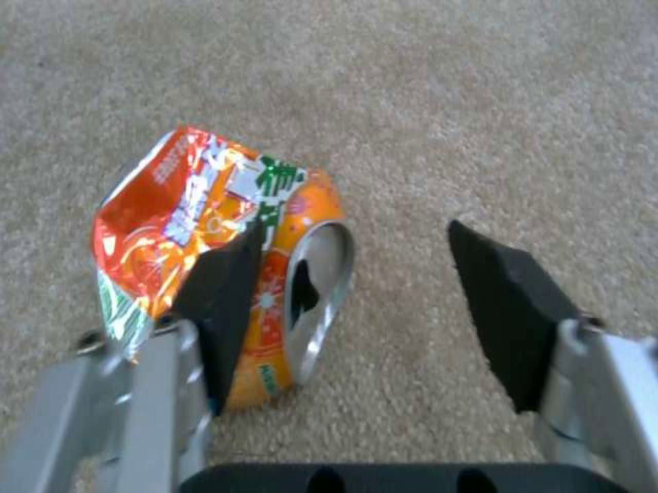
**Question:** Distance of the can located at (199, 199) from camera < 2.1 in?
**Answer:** No

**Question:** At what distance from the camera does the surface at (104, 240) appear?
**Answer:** 5.2 in

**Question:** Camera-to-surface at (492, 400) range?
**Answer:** 5.9 in

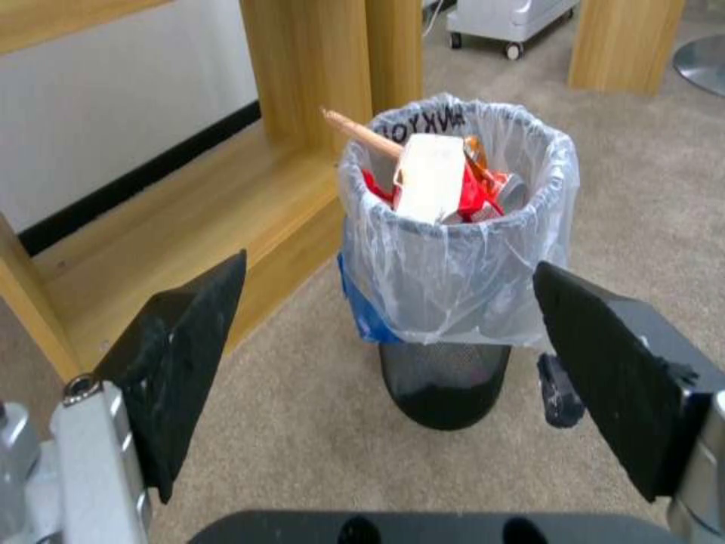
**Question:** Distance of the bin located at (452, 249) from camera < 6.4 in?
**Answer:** No

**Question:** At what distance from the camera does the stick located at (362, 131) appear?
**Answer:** 17.8 in

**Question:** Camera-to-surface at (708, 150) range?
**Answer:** 34.7 in

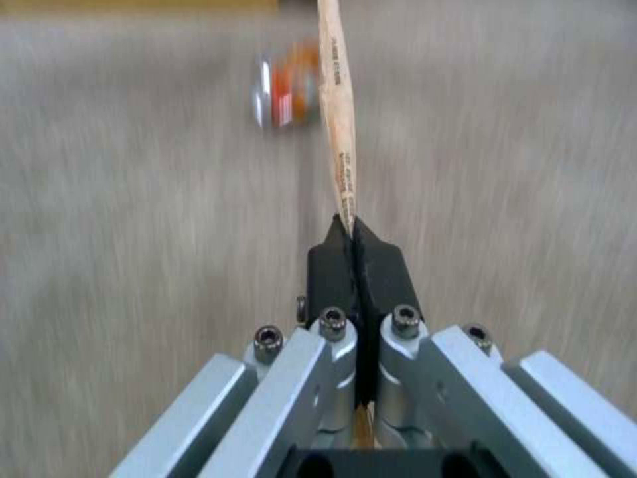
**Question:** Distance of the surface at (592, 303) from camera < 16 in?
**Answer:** Yes

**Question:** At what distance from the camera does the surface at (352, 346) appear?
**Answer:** 3.5 in

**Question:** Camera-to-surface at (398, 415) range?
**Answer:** 3.7 in

